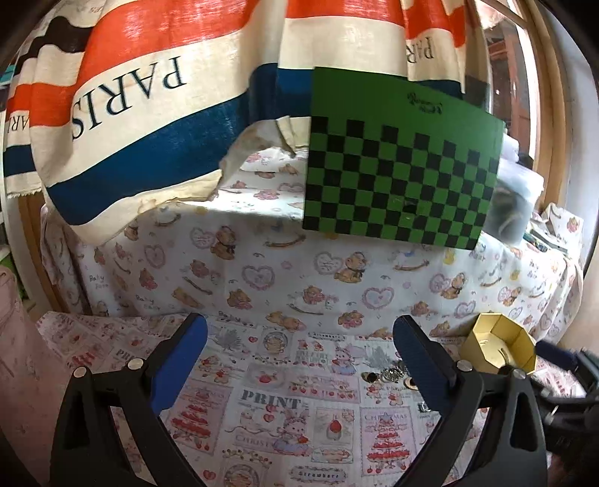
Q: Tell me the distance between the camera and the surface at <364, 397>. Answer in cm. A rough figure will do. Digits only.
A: 19
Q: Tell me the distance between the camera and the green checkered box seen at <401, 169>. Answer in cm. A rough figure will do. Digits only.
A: 16
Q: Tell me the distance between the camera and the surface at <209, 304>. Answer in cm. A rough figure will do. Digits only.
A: 27
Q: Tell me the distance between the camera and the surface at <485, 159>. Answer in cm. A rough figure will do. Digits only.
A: 14
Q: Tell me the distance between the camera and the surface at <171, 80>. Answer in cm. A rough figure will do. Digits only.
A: 14
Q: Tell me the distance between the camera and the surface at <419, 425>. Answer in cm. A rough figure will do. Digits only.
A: 15
